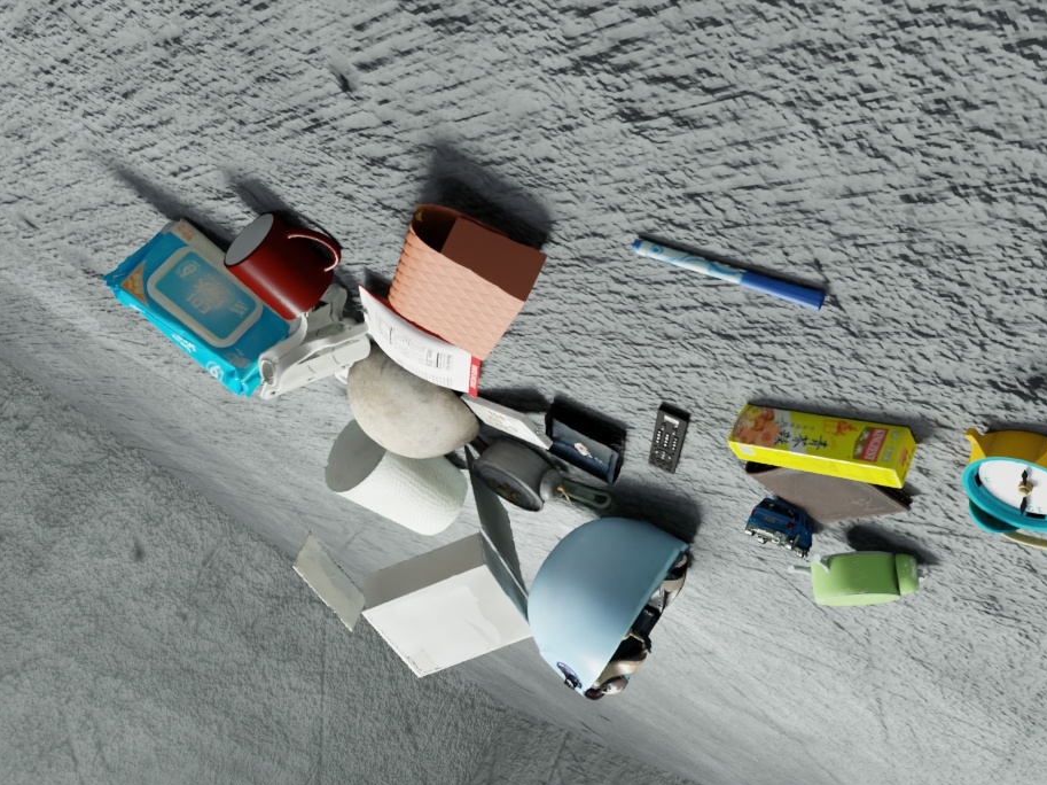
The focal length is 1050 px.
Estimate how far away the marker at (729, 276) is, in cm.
74.0
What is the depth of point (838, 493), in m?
0.921
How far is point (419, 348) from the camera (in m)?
1.087
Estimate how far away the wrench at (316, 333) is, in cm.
125.8
